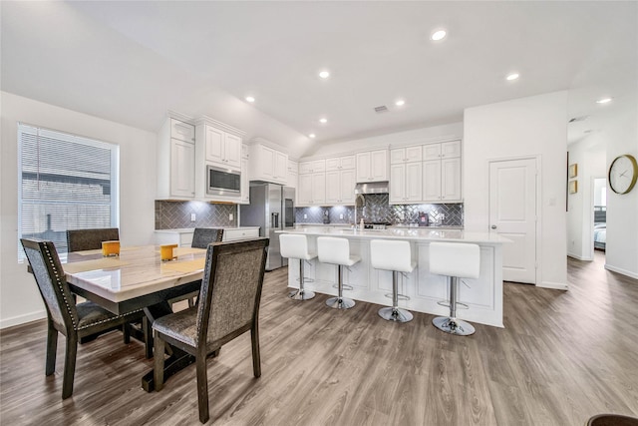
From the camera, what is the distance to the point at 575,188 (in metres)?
5.84

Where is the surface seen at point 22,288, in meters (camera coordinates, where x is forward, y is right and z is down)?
(2.58, -3.24, 0.83)

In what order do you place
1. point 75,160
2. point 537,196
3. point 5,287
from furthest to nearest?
point 537,196 → point 75,160 → point 5,287

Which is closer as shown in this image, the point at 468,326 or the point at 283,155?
the point at 468,326

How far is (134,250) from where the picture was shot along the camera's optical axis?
7.57ft

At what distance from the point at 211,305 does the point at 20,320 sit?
294cm

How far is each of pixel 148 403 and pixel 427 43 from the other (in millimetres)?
3892

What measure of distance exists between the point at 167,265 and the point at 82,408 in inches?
36.6

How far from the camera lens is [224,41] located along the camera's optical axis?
2.50 metres

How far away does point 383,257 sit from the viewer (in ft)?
8.21

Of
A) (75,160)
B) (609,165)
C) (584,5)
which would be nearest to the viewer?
(584,5)

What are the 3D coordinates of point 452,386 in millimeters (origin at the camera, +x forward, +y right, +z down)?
(1601, 904, 1178)

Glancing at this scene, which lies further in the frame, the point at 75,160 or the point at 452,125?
the point at 452,125

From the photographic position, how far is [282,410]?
1.42 metres

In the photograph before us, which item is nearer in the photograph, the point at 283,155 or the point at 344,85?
the point at 344,85

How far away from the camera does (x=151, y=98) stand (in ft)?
10.6

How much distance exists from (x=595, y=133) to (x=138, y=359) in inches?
347

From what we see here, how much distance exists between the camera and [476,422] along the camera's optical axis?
4.37 ft

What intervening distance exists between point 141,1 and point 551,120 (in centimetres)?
533

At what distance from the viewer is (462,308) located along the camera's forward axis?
2.54 metres

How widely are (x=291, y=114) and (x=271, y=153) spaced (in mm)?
1151

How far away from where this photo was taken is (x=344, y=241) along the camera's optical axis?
2.69 m

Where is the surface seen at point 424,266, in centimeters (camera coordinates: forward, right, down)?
(276, 123, 63)
